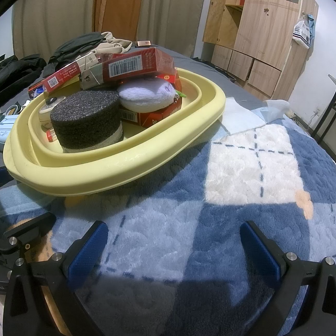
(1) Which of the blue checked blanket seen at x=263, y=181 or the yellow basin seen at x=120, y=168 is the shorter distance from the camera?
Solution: the yellow basin
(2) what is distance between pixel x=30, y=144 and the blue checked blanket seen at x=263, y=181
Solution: 0.249 meters
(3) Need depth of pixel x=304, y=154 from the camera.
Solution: 0.167 meters
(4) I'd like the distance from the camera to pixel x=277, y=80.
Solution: 1.217 meters
